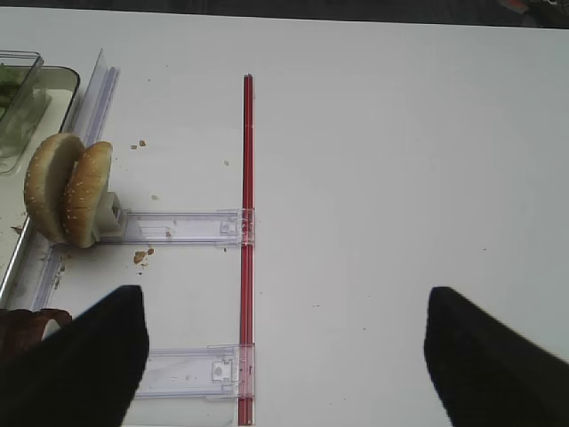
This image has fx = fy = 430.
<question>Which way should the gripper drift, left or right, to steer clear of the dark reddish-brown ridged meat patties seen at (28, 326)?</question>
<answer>right</answer>
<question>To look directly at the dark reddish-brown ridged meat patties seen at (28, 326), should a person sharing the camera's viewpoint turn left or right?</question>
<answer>left</answer>
